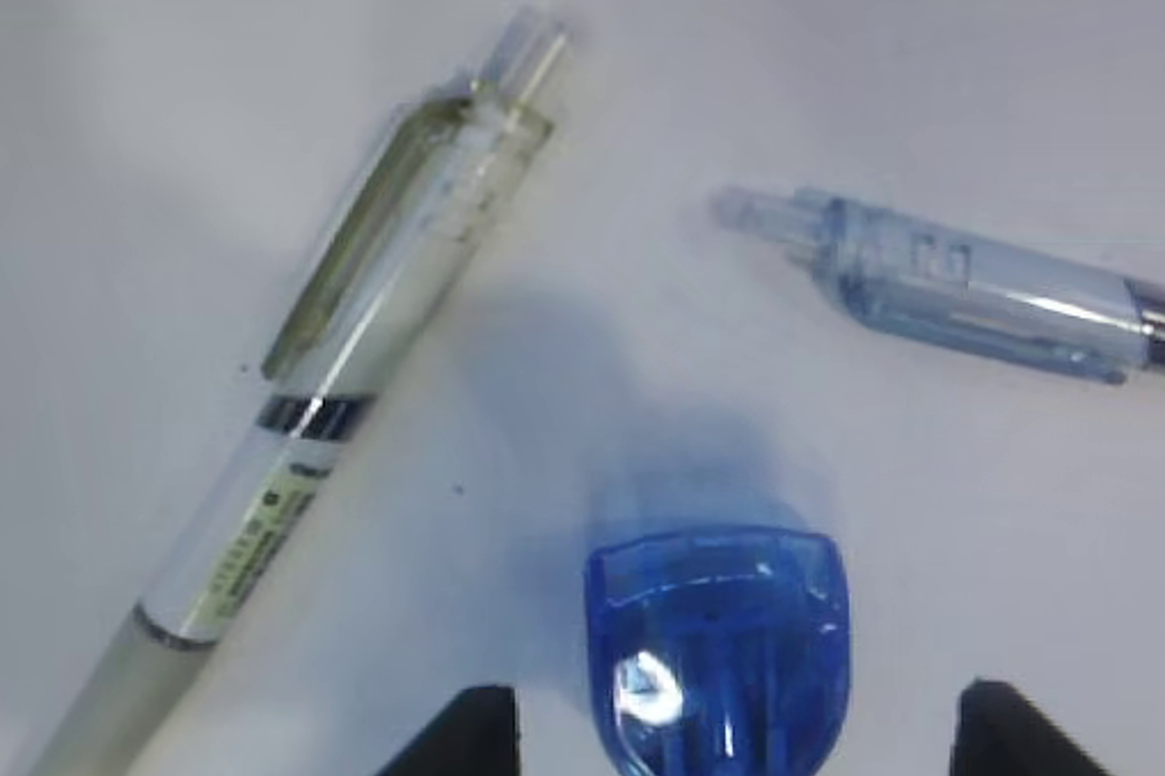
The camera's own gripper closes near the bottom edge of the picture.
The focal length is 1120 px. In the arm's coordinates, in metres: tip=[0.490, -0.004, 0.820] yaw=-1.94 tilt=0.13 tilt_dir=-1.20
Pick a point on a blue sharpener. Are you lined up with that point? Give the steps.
Blue sharpener: pixel (715, 669)
Going straight down, the gripper lands at: (710, 637)
Offset right in the image ≈ 0.001 m
Offset up in the image ≈ -0.004 m
Image right, in the arm's axes = (cos(yaw), sin(yaw)) = (cos(-1.94), sin(-1.94)) = (-0.361, -0.933)
Image up, in the arm's axes = (-sin(yaw), cos(yaw)) = (0.933, -0.361)
Move = offset right · image right + offset up · image up = 0.001 · (-0.361, -0.933) + (-0.004) · (0.933, -0.361) = (-0.004, 0.001) m
Target = tip + move = (0.490, -0.004) + (-0.004, 0.001) = (0.486, -0.003) m
Length of the move = √((-0.004)² + 0.001²) = 0.004 m
Lined up (within 0.02 m)? 0.004 < 0.02, so yes
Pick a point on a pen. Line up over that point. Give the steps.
Pen: pixel (282, 465)
Going straight down, the gripper lands at: (710, 637)
Offset right in the image ≈ -0.055 m
Offset up in the image ≈ 0.024 m
Image right, in the arm's axes = (cos(yaw), sin(yaw)) = (cos(-1.94), sin(-1.94)) = (-0.361, -0.933)
Image up, in the arm's axes = (-sin(yaw), cos(yaw)) = (0.933, -0.361)
Move = offset right · image right + offset up · image up = -0.055 · (-0.361, -0.933) + 0.024 · (0.933, -0.361) = (0.042, 0.043) m
Target = tip + move = (0.490, -0.004) + (0.042, 0.043) = (0.532, 0.039) m
Length of the move = √(0.042² + 0.043²) = 0.060 m
Lined up before the move (within 0.02 m)? 0.060 ≥ 0.02, so no
